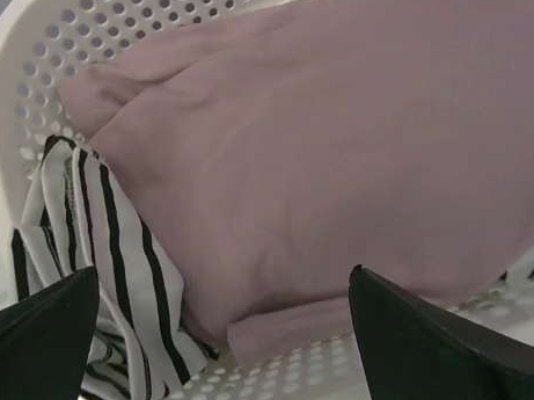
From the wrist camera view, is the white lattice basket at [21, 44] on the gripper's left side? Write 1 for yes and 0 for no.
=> 1
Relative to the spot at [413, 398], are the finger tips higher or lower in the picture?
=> higher
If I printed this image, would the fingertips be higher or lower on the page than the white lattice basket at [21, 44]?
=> lower
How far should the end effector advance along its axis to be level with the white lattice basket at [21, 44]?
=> 13.2 cm
